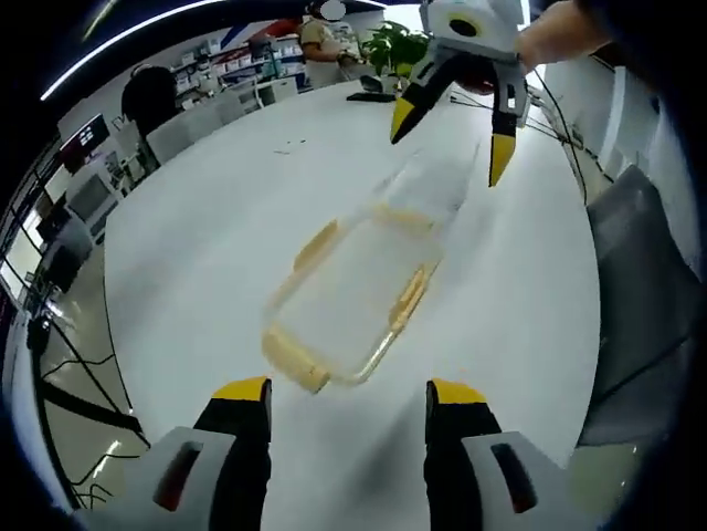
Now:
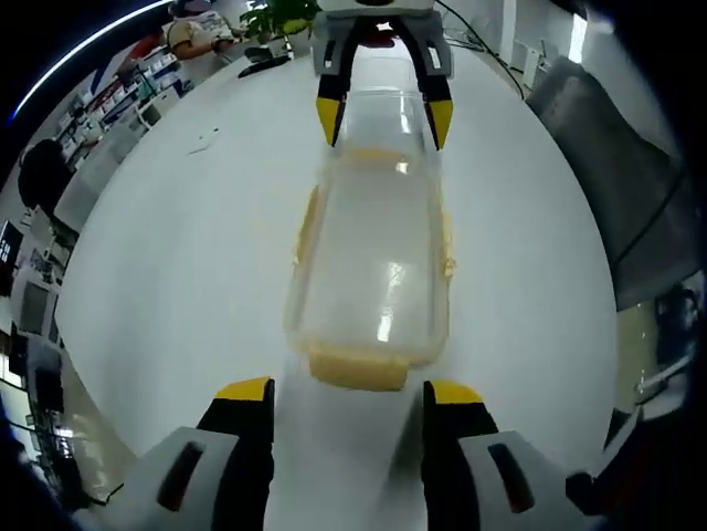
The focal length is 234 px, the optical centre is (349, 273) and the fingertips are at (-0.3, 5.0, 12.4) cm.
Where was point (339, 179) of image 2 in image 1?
[364, 226]
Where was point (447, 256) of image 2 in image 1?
[403, 313]
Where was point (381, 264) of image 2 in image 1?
[356, 302]
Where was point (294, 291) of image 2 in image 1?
[282, 289]
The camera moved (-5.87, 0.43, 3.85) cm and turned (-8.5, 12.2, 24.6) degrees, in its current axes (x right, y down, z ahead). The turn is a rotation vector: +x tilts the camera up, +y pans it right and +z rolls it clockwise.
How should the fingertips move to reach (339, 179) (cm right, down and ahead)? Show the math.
Same point in image 1: (364, 226)
Lens distortion: small
With the camera's turn undone = (364, 226) rotated by (8.5, -12.2, -24.6) degrees = (285, 197)
Disparity in x = 285 - 339 = -54 px
Pixels from centre = 285 - 349 = -64 px
Depth = (focal length * move right - pixels from centre * move ahead) / disparity = (234 * (-5.87) - (-64) * 3.85) / (-54) = (-1373.58 - (-246.4)) / (-54) = -1127.18 / (-54) = 20.9 cm
Right of the camera: about -0.9 cm
Down from the camera: about -8.9 cm
From the fingertips = (right, down, depth) - fingertips = (-0.9, -8.9, 20.9) - (-0.3, 5.0, 12.4) = (-0.6, -13.9, 8.5) cm
Between the fingers? no
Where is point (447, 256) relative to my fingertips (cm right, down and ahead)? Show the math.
Same point in image 1: (403, 313)
Lens distortion: small
With the camera's turn undone = (403, 313) rotated by (8.5, -12.2, -24.6) degrees = (357, 263)
Disparity in x = 357 - 447 = -90 px
Pixels from centre = 357 - 349 = 8 px
Depth = (focal length * move right - pixels from centre * move ahead) / disparity = (234 * (-5.87) - 8 * 3.85) / (-90) = (-1373.58 - 30.8) / (-90) = -1404.38 / (-90) = 15.6 cm
Right of the camera: about 7.0 cm
Down from the camera: about -1.3 cm
From the fingertips = (right, down, depth) - fingertips = (7.0, -1.3, 15.6) - (-0.3, 5.0, 12.4) = (7.3, -6.3, 3.2) cm
Between the fingers? no
